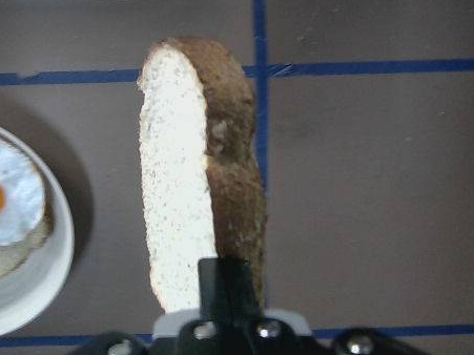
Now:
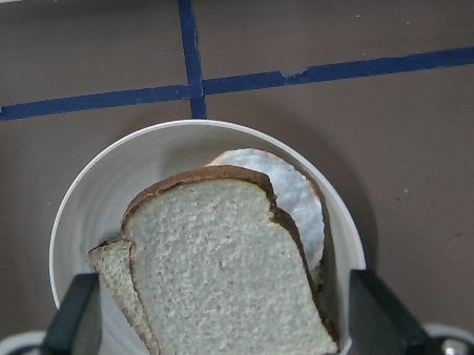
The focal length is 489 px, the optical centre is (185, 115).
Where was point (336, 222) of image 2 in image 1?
[53, 191]
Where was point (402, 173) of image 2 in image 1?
[107, 157]
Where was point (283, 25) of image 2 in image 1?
[17, 39]
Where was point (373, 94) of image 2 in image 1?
[86, 97]
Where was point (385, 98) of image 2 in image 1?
[94, 101]
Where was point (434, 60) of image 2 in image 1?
[130, 76]
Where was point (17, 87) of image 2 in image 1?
out of view
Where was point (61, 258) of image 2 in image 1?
out of view
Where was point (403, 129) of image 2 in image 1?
[107, 125]
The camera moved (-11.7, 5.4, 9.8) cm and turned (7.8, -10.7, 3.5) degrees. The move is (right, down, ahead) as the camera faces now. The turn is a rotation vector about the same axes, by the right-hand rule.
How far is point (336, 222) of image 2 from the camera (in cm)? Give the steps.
In image 1: (53, 191)
Lens distortion: small
With the camera's turn undone = (53, 191) rotated by (-7.8, 10.7, -3.5) degrees = (152, 263)
Disparity in x = 152 - 336 = -184 px
Pixels from centre = 152 - 185 = -33 px
Depth = (focal length * move right - pixels from centre * move ahead) / disparity = (489 * (-11.7) - (-33) * 9.8) / (-184) = (-5721.3 - (-323.4)) / (-184) = -5397.9 / (-184) = 29.3 cm
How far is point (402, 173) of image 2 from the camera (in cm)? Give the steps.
In image 1: (107, 157)
Lens distortion: small
With the camera's turn undone = (107, 157) rotated by (-7.8, 10.7, -3.5) degrees = (203, 226)
Disparity in x = 203 - 402 = -199 px
Pixels from centre = 203 - 185 = 18 px
Depth = (focal length * move right - pixels from centre * move ahead) / disparity = (489 * (-11.7) - 18 * 9.8) / (-199) = (-5721.3 - 176.4) / (-199) = -5897.7 / (-199) = 29.6 cm
